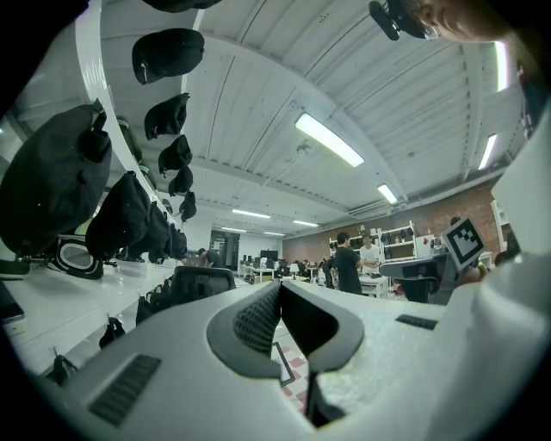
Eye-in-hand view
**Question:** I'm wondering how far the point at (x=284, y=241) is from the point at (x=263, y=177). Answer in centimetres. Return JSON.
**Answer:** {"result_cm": 326}

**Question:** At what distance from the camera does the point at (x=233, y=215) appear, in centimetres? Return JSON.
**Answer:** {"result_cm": 452}

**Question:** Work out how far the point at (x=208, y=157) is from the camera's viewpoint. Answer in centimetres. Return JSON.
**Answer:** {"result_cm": 211}

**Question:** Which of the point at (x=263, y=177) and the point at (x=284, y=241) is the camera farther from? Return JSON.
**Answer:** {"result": "point at (x=284, y=241)"}

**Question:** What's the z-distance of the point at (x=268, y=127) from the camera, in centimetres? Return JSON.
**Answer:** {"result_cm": 161}

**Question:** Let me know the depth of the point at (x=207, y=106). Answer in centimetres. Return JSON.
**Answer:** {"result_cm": 121}

